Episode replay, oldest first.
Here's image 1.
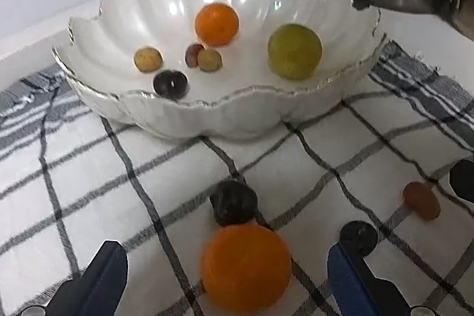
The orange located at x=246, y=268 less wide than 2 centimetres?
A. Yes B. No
B
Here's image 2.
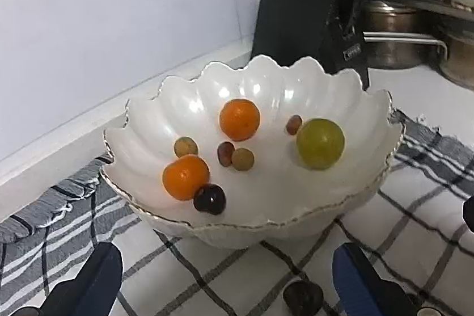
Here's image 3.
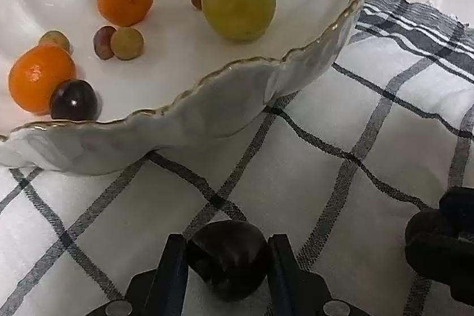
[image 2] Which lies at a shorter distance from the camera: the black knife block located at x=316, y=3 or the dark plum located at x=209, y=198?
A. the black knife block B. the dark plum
B
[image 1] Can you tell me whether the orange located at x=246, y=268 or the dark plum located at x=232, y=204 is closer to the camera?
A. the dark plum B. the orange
B
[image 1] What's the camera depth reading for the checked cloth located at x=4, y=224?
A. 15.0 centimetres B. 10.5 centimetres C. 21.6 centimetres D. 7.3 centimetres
C
